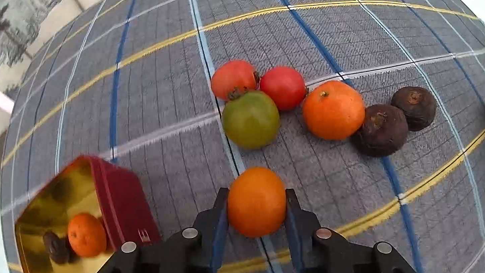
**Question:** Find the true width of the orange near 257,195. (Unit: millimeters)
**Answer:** 30 millimetres

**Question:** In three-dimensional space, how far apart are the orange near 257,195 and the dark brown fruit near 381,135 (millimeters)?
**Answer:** 87 millimetres

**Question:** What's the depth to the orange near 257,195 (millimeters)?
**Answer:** 99 millimetres

